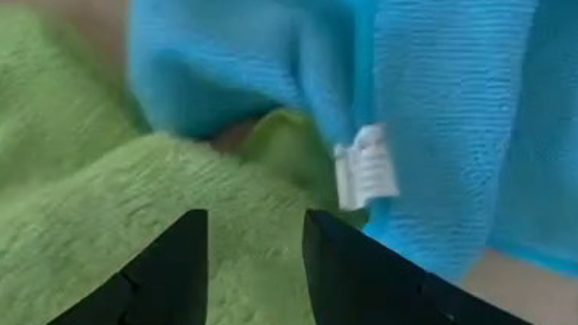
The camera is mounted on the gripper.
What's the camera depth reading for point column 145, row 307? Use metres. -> 0.062 meters
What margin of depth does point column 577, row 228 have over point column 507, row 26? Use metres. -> 0.037 meters
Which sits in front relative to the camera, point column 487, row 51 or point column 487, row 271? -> point column 487, row 51
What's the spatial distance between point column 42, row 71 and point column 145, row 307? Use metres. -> 0.128 meters
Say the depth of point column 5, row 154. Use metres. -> 0.152 meters
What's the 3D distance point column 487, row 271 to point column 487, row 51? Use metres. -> 0.082 meters
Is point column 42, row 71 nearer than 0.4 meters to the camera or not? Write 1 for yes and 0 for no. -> 1
